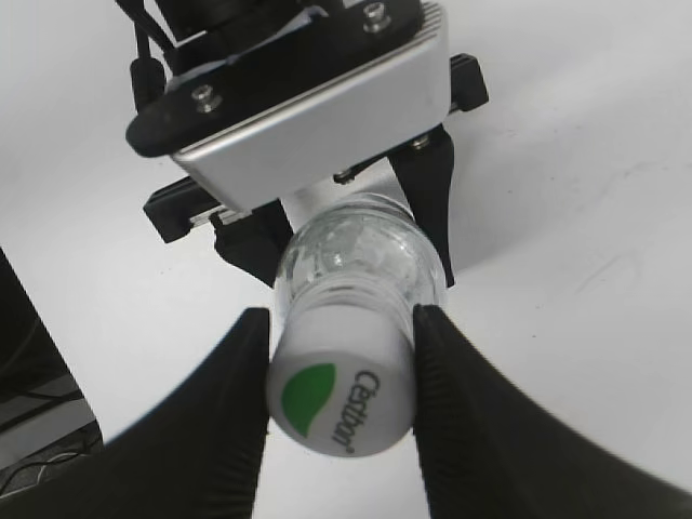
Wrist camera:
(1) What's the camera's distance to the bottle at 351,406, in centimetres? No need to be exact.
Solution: Looks like 10 cm.
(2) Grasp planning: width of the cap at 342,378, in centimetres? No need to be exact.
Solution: roughly 3 cm
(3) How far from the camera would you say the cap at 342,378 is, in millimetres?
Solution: Approximately 102 mm.
